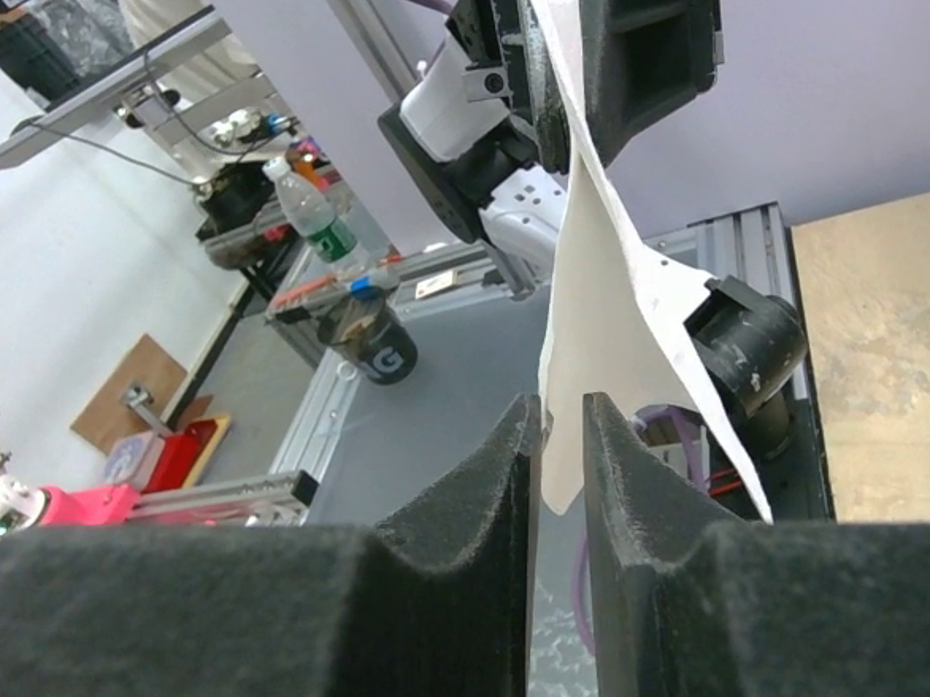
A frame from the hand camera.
The Euclidean distance from the gripper fingertips to the paper at pixel (618, 350) is 2.7 centimetres.
